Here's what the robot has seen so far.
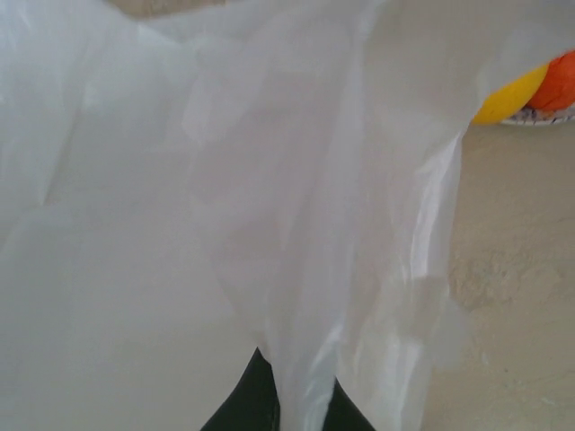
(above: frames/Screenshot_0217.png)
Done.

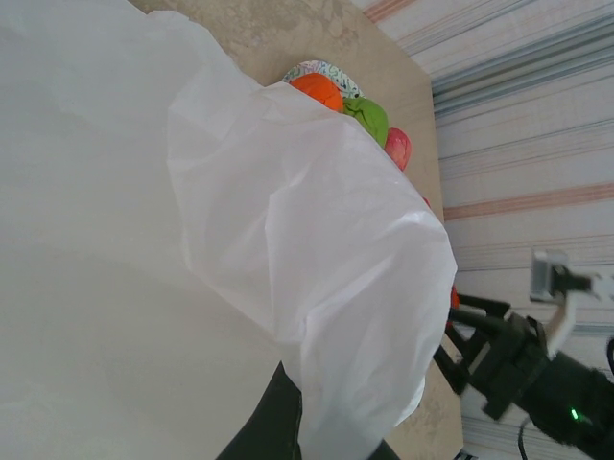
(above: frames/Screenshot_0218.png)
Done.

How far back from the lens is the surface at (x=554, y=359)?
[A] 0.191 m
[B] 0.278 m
B
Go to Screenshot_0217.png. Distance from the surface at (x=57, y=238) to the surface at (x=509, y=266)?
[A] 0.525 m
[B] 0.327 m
B
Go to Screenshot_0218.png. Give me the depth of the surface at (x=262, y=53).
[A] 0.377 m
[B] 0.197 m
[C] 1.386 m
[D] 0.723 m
A
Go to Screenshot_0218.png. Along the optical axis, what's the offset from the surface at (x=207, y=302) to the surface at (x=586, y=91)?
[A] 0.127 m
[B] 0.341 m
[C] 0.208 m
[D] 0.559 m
B
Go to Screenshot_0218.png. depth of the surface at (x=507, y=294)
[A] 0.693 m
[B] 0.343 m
A
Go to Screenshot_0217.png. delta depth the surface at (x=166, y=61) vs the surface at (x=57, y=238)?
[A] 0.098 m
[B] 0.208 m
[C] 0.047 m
C
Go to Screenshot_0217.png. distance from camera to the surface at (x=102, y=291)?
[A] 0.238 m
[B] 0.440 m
A
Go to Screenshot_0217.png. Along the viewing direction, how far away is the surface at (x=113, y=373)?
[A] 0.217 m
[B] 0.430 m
A
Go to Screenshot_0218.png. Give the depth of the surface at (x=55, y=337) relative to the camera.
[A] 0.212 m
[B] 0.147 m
A
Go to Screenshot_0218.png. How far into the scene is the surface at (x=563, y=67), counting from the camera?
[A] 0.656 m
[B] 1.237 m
A
